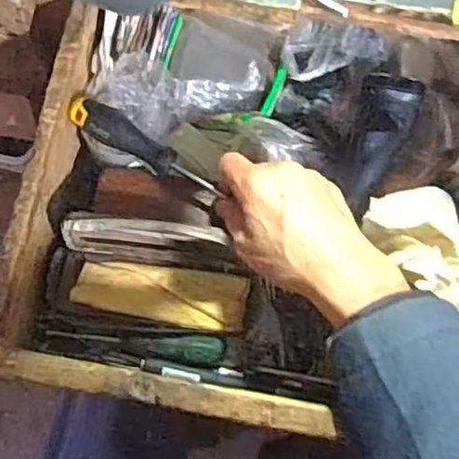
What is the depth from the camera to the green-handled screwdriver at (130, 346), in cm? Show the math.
Opposite edges: (45, 332), (224, 354)
Real size across the line of sight: about 14.4 cm
Apparent size = sqrt((224 - 45)^2 + (354 - 332)^2) = 180 px
Focal length: about 660 px
Depth = focal length * real size / apparent size = 660 * 14.4 / 180 = 52.8 cm
